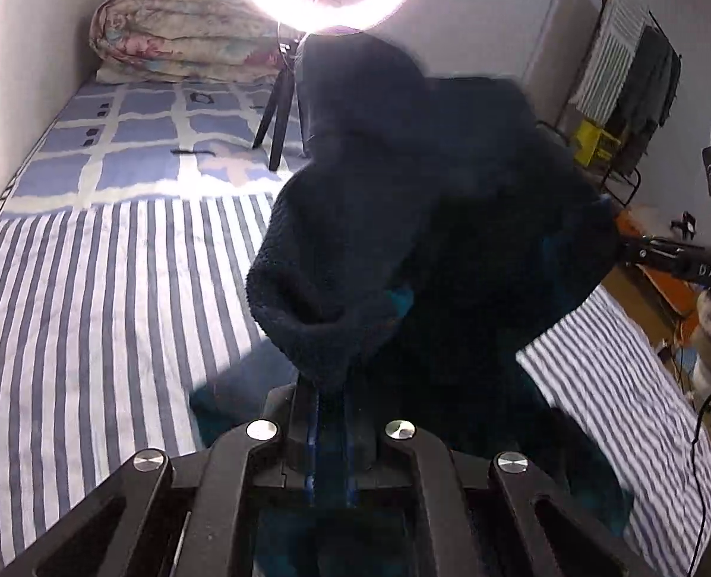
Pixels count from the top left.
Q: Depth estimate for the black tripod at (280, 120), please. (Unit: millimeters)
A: Approx. 500 millimeters.
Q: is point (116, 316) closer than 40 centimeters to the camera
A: Yes.
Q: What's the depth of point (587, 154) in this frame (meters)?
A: Approx. 1.908 meters.
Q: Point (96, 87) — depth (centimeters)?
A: Approx. 64.4 centimeters.
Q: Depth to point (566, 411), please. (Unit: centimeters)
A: Approx. 34.9 centimeters.
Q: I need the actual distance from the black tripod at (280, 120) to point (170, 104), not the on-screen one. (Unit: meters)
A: Approx. 0.351 meters.
